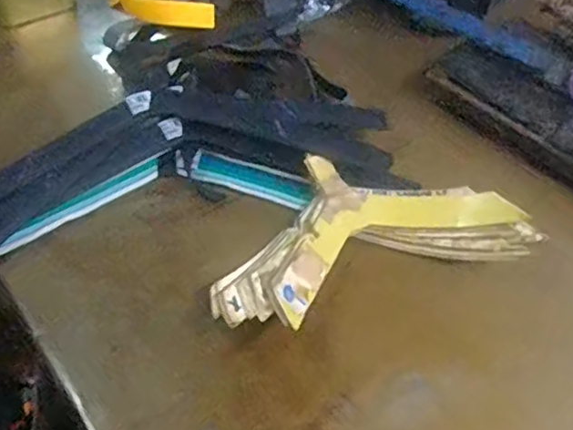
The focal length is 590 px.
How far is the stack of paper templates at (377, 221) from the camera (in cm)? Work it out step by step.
Opposite edges: (212, 314), (527, 213)
True size ≈ 25.1 cm
Apparent size = √((527 - 212)² + (314 - 213)²) = 331 px
Distance = focal length · true size / apparent size = 590 · 25.1 / 331 = 44.7 cm
